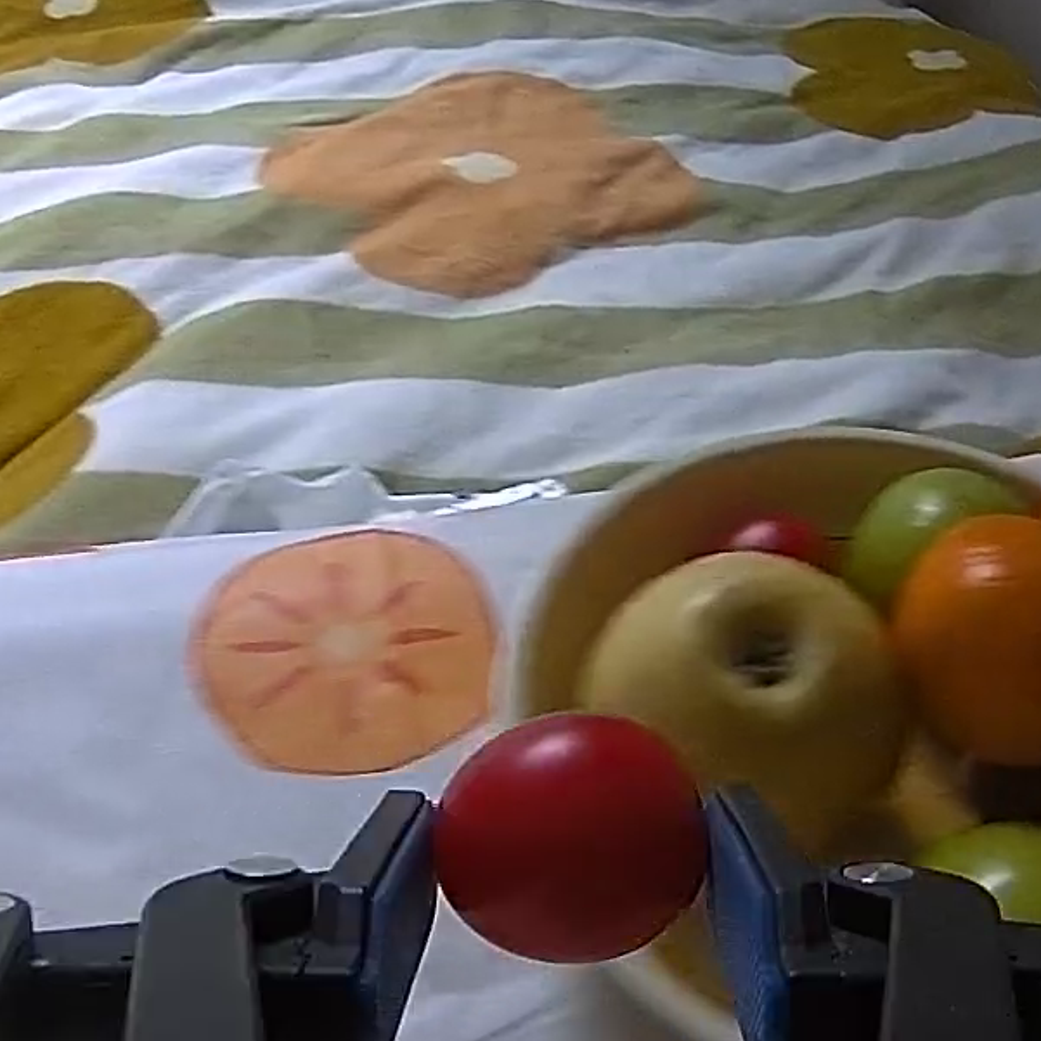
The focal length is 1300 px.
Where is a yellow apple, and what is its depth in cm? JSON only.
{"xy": [754, 669], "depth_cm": 26.2}
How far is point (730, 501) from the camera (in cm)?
34.6
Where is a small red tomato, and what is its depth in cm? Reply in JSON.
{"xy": [574, 840], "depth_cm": 13.9}
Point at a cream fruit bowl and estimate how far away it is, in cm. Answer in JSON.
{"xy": [563, 577], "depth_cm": 31.3}
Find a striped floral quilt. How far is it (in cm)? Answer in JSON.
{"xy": [252, 231], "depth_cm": 77.5}
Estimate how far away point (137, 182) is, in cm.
81.1
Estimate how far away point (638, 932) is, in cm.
14.3
